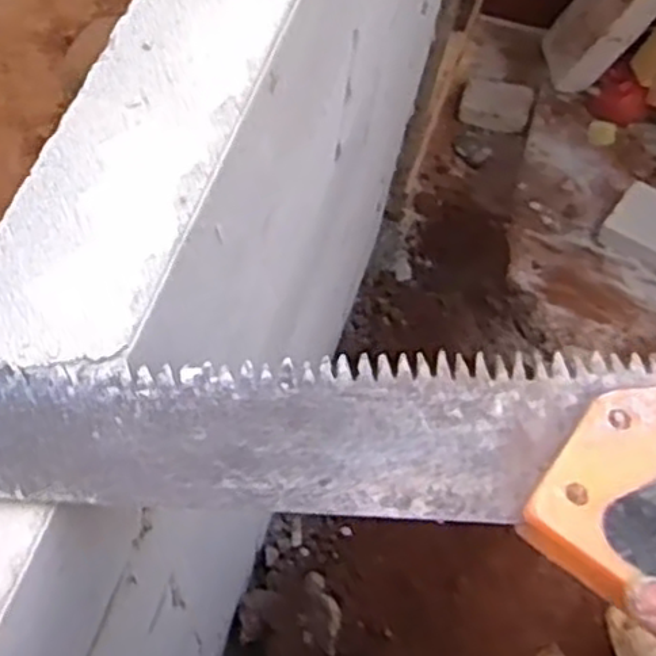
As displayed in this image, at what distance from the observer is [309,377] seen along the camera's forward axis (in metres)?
0.347

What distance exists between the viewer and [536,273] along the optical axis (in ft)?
7.232

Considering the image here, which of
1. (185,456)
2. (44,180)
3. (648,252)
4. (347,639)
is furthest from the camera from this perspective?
(648,252)

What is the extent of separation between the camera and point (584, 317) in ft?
6.893

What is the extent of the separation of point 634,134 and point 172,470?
264.8cm

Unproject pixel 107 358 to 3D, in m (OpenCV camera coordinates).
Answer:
(-0.088, 0.012, 0.336)

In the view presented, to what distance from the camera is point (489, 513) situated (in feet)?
1.091

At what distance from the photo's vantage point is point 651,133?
2.689 meters

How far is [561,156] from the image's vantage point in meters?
2.623

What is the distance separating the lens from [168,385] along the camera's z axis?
33.6 centimetres

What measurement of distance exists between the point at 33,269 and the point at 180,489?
0.367ft

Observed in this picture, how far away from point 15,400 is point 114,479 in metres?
0.051

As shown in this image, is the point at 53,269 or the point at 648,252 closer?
the point at 53,269

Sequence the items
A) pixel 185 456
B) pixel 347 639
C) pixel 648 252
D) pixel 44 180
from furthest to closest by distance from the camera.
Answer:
pixel 648 252, pixel 347 639, pixel 44 180, pixel 185 456

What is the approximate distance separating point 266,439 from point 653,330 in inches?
79.23

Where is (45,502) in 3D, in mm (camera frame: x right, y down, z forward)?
(-103, 63, 307)

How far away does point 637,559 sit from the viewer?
0.324 m

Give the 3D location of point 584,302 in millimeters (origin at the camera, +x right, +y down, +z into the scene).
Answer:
(609, -67, 2186)

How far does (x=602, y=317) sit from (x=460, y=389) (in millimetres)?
1891

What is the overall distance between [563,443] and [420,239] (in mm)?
2264

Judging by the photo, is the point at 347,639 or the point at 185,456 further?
the point at 347,639

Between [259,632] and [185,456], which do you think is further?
[259,632]

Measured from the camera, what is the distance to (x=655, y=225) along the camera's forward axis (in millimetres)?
2446
